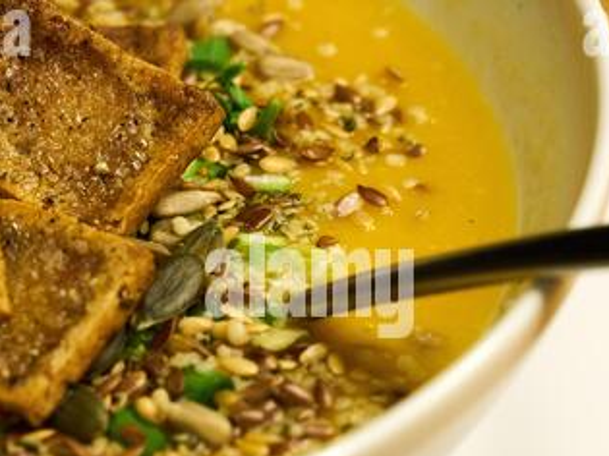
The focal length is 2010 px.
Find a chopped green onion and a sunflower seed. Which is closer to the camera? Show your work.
Chopped green onion: pixel (138, 427), depth ≈ 31.4 cm
Sunflower seed: pixel (186, 203), depth ≈ 34.6 cm
Comparison: 31.4 < 34.6
Closer to the camera: chopped green onion
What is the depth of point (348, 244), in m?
0.347
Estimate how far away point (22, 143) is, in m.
0.347
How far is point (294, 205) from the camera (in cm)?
35.3
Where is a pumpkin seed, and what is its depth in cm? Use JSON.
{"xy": [173, 290], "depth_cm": 32.6}
